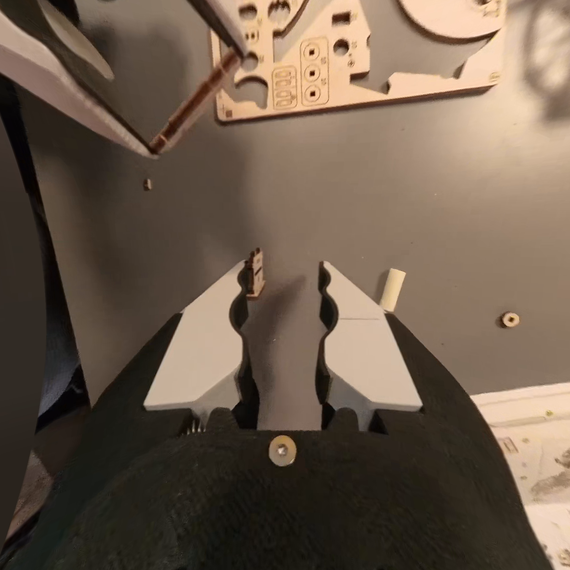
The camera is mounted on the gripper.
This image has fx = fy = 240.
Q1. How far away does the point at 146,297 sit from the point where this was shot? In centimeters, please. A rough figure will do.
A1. The distance between the lens and the point at 146,297 is 19 cm.

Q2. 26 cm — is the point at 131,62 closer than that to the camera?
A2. Yes.

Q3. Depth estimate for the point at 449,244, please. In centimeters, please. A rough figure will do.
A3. The distance from the camera to the point at 449,244 is 15 cm.

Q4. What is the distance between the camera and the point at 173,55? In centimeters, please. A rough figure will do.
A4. The camera's distance to the point at 173,55 comes out to 16 cm.

